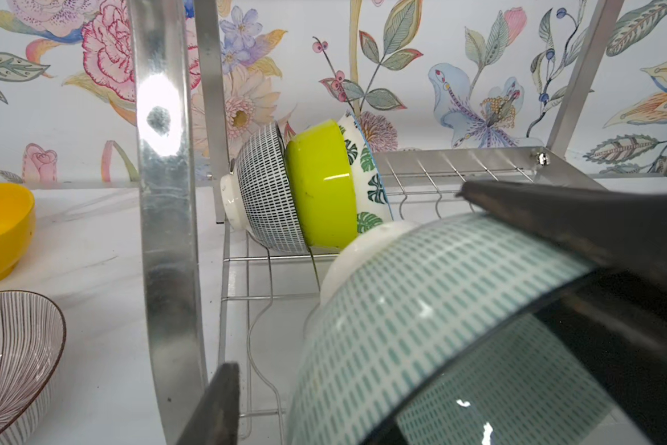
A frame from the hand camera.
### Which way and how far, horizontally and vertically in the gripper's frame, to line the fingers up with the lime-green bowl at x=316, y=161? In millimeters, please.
right by 24 mm, down by 44 mm

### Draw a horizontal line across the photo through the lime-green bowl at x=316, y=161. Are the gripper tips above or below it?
below

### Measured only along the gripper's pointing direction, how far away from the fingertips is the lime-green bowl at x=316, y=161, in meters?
about 0.212 m

